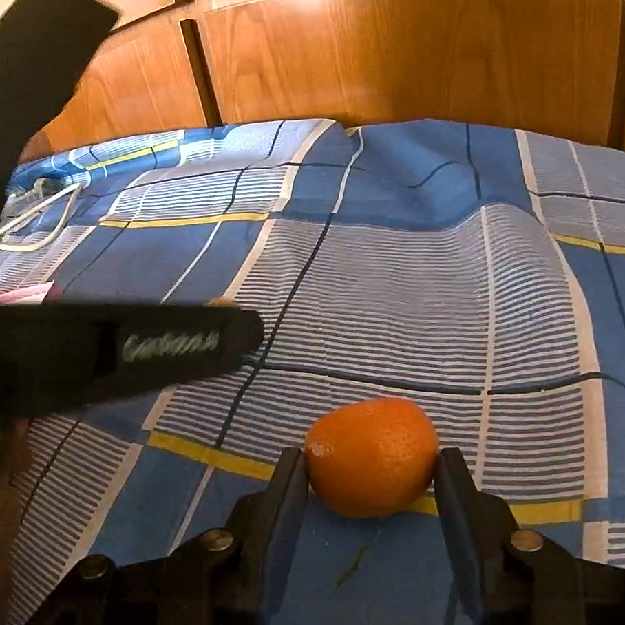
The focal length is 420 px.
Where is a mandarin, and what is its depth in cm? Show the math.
Location: (373, 457)
Endpoints: (359, 402), (388, 516)
Span in the image = √((388 - 359)² + (516 - 402)²) = 118 px
True span ≈ 3.4 cm
Depth = focal length × true span / span in the image = 420 × 3.4 / 118 = 12.1 cm
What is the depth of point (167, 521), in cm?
12.7
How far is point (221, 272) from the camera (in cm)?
22.4
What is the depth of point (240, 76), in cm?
32.4
